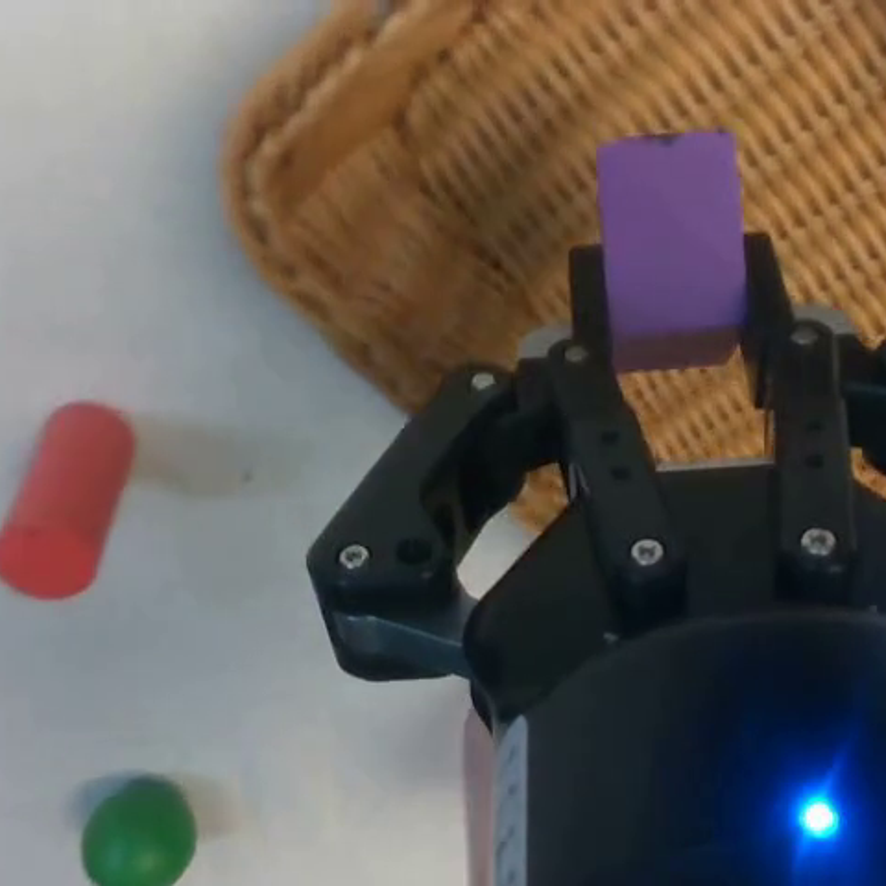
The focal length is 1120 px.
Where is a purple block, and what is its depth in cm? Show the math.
Location: (669, 189)
Edges: (665, 137), (682, 367)
Apparent size = sqrt((682 - 665)^2 + (367 - 137)^2) = 231 px
Real size ≈ 4.2 cm
Distance = focal length * real size / apparent size = 1120 * 4.2 / 231 = 20.4 cm
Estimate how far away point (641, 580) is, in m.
0.133
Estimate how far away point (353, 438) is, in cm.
38.2
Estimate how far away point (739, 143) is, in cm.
32.6
